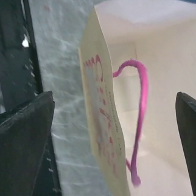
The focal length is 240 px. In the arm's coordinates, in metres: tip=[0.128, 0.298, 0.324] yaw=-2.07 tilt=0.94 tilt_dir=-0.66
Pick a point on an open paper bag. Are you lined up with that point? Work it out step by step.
Open paper bag: at (166, 64)
Where the gripper would land, going straight down: (85, 86)
Offset right in the image ≈ 0.115 m
Offset up in the image ≈ 0.036 m
Image right, in the arm's axes = (cos(yaw), sin(yaw)) = (cos(-2.07), sin(-2.07)) = (-0.479, -0.878)
Image up, in the arm's axes = (-sin(yaw), cos(yaw)) = (0.878, -0.479)
Move = offset right × image right + offset up × image up = 0.115 × (-0.479, -0.878) + 0.036 × (0.878, -0.479) = (-0.023, -0.118) m
New position = tip + move = (0.128, 0.298) + (-0.023, -0.118) = (0.105, 0.180) m
Length of the move = √((-0.023)² + (-0.118)²) = 0.120 m
Lined up (within 0.02 m)? 0.120 ≥ 0.02, so no
